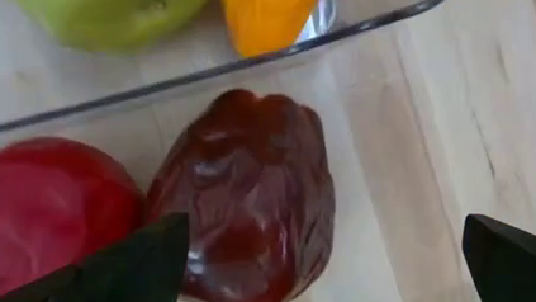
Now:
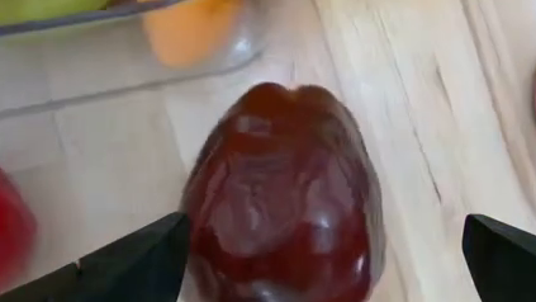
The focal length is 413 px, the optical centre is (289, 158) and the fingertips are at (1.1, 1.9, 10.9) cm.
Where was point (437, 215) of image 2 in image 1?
[491, 188]
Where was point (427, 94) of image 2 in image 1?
[487, 73]
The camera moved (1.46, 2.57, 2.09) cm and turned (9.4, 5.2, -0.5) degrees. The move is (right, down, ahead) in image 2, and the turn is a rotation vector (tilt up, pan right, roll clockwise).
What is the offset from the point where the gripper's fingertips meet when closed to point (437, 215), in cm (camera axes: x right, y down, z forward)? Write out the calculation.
Same point in image 1: (491, 188)
Lens distortion: small
Without the rotation = (491, 188) rotated by (-9.4, -5.2, 0.5) degrees = (450, 257)
Disparity in y = 257 - 215 = 42 px
Pixels from centre = 257 - 158 = 99 px
Depth = (focal length × move down - pixels from centre × move ahead) / disparity = (413 × 2.57 - 99 × 2.09) / 42 = (1061.41 - 206.91) / 42 = 854.5 / 42 = 20.3 cm
Right of the camera = (x - centre x) × depth / focal length = (437 - 289) × 20.3 / 413 = 7.3 cm
Down from the camera = (y - centre y) × depth / focal length = (215 - 158) × 20.3 / 413 = 2.8 cm
From the fingertips = (right, down, depth) - fingertips = (7.3, 2.8, 20.3) - (1.1, 1.9, 10.9) = (6.2, 0.9, 9.4) cm
Would closing now pinch that exact spot? no
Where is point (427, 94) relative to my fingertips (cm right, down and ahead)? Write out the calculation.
Same point in image 1: (487, 73)
Lens distortion: small
Without the rotation = (487, 73) rotated by (-9.4, -5.2, 0.5) degrees = (440, 145)
Disparity in y = 145 - 94 = 51 px
Pixels from centre = 145 - 158 = -13 px
Depth = (focal length × move down - pixels from centre × move ahead) / disparity = (413 × 2.57 - (-13) × 2.09) / 51 = (1061.41 - (-27.17)) / 51 = 1088.58 / 51 = 21.3 cm
Right of the camera = (x - centre x) × depth / focal length = (427 - 289) × 21.3 / 413 = 7.1 cm
Down from the camera = (y - centre y) × depth / focal length = (94 - 158) × 21.3 / 413 = -3.3 cm
From the fingertips = (right, down, depth) - fingertips = (7.1, -3.3, 21.3) - (1.1, 1.9, 10.9) = (6.0, -5.2, 10.4) cm
Would closing now pinch that exact spot? no
